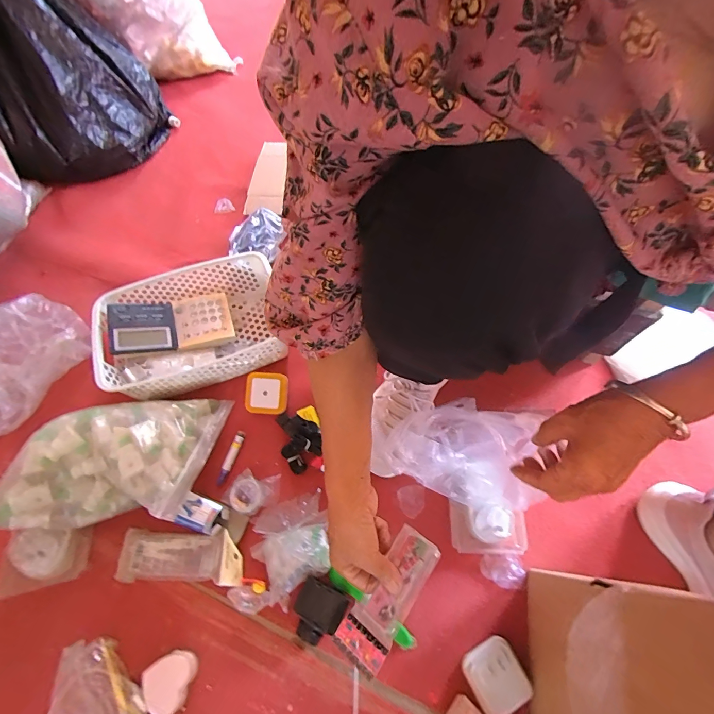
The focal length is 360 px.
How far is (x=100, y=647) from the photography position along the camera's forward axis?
1.391ft

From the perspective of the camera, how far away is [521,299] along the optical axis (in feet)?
1.445

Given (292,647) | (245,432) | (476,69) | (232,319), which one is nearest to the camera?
(476,69)

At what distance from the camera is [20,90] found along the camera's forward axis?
0.801 meters

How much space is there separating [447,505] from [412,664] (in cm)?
19.2

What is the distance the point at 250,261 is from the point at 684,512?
725mm

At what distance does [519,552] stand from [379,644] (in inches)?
9.53

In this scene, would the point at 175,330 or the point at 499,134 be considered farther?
the point at 175,330

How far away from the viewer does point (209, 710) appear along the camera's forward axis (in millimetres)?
423

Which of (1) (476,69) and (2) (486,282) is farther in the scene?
(2) (486,282)

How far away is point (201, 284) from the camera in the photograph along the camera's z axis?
0.651 metres

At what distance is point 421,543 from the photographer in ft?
1.242

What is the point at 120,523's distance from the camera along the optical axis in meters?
0.514

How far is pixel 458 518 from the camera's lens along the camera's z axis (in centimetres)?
49.3

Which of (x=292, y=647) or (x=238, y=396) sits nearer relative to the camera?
(x=292, y=647)

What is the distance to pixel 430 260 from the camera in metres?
0.479

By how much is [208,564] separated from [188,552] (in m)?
0.037

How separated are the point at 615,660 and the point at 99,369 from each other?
0.671 metres

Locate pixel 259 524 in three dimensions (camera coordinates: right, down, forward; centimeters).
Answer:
(-13.8, 23.7, 50.5)

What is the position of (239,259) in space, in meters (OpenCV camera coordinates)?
(-0.207, -0.171, 0.629)

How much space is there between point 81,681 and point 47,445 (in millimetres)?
286

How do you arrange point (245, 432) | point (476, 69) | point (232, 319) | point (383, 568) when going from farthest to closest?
point (232, 319)
point (245, 432)
point (383, 568)
point (476, 69)

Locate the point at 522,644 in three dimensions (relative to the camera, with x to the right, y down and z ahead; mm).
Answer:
(209, 363, 451)
